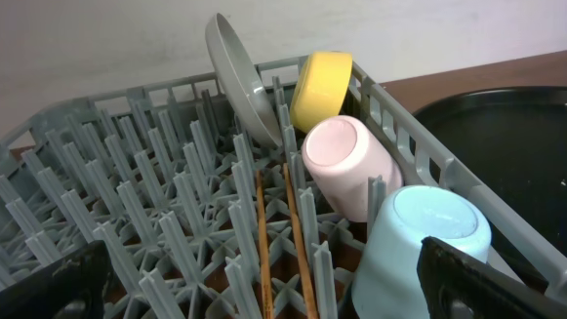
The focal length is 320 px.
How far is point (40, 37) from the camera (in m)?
0.549
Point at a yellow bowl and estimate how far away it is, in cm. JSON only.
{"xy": [326, 71], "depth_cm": 36.4}
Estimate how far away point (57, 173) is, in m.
0.457
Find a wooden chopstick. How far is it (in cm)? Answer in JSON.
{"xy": [303, 270], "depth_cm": 25.7}
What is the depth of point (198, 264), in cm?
29.0
